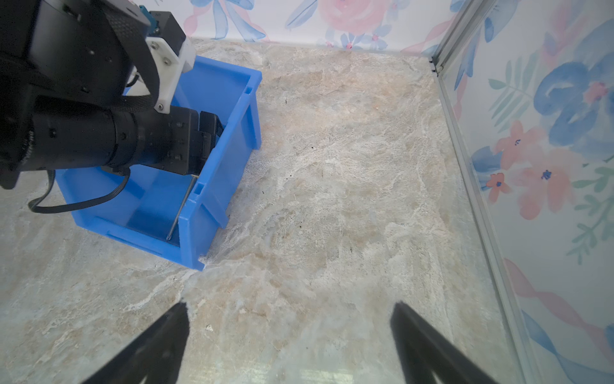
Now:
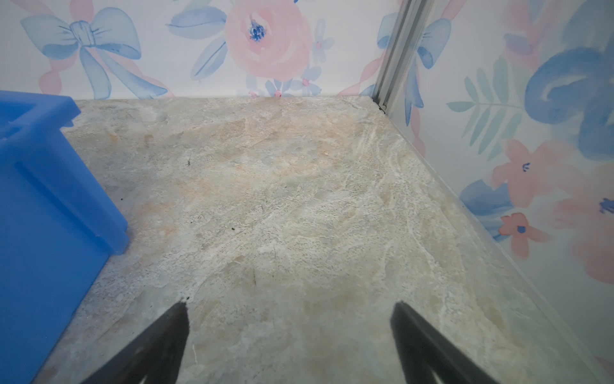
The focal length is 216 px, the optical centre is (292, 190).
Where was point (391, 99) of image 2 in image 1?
[449, 61]
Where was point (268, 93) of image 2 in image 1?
[341, 44]
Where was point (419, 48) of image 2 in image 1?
[487, 19]
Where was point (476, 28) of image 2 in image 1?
[532, 18]
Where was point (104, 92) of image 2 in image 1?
[222, 33]
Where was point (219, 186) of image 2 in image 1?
[305, 120]
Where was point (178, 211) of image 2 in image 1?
[283, 132]
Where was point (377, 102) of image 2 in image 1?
[435, 62]
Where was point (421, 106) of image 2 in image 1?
[470, 75]
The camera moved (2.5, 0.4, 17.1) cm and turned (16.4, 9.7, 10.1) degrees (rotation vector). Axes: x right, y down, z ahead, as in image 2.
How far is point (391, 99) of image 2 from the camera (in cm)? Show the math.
Same point in image 1: (449, 61)
Lens distortion: small, but non-square pixels can throw off triangulation
Depth by eye ≈ 43.8 cm
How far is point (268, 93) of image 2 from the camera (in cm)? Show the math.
Same point in image 1: (341, 44)
Lens distortion: small, but non-square pixels can throw off triangulation
Depth by eye ≈ 42.2 cm
